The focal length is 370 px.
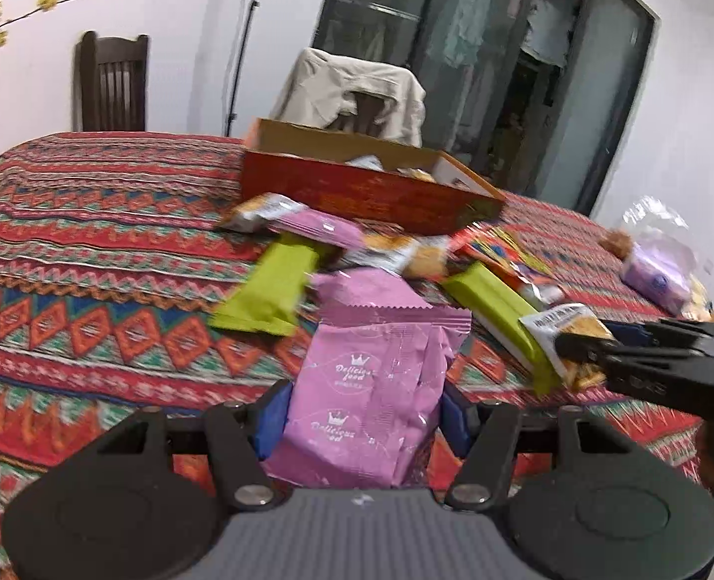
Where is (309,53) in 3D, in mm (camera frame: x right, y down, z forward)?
(-168, -815, 1086)

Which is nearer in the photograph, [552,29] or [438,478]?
[438,478]

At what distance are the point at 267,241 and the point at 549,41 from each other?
3169mm

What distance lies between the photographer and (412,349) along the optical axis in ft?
0.46

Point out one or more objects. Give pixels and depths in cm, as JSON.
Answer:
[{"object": "purple tissue pack", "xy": [658, 275], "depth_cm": 46.3}, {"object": "pink snack packet", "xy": [372, 392], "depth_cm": 12.9}]

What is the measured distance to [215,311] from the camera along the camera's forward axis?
0.747ft

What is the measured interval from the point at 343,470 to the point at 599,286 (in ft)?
1.67

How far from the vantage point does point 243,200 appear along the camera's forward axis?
0.37 metres

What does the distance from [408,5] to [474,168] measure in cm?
109.3

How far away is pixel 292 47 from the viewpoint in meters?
1.55

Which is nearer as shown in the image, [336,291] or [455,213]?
[336,291]

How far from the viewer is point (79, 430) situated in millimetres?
136

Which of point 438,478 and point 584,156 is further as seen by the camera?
point 584,156

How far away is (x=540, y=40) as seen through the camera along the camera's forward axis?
2.21 meters

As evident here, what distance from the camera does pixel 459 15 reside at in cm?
189.3

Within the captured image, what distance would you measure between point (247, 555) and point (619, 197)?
3.02 meters

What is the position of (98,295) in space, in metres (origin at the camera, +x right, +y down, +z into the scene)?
(-0.184, 0.003, 0.216)

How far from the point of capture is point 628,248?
0.60 m
